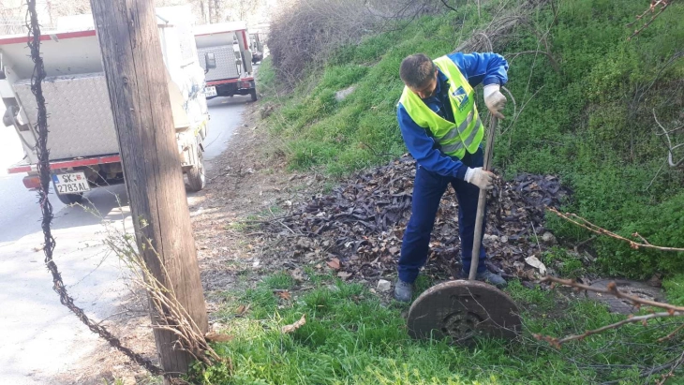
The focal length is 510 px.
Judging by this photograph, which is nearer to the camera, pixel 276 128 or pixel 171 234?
pixel 171 234

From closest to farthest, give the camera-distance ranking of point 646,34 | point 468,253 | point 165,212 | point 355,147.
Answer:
1. point 165,212
2. point 468,253
3. point 646,34
4. point 355,147

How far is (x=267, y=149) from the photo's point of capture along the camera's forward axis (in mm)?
9617

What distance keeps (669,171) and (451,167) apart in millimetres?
2816

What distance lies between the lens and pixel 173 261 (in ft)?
10.1

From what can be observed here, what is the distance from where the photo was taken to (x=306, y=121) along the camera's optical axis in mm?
10852

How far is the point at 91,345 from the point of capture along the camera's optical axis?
161 inches

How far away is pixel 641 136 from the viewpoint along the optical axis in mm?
5598

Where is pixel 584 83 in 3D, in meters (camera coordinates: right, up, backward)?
(2.99, 1.34, -6.32)

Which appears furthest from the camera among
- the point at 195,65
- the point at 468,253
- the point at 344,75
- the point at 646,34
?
the point at 344,75

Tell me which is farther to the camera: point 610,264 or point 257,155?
point 257,155

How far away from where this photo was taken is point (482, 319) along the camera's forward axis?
3.42m

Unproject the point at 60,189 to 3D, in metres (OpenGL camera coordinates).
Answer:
(-3.87, 0.04, -7.05)

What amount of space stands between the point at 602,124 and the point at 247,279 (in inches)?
171

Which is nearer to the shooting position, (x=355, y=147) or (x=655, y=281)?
(x=655, y=281)

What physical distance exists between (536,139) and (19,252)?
6384 millimetres

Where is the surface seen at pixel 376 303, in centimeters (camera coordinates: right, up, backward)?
(27, -89, -409)

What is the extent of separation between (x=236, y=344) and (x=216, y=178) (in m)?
5.83

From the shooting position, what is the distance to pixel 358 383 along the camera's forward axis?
3.03m

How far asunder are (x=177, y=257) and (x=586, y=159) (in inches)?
179

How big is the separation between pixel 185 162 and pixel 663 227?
19.2 ft

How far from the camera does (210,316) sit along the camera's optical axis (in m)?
4.05

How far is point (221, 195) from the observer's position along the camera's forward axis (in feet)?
25.7
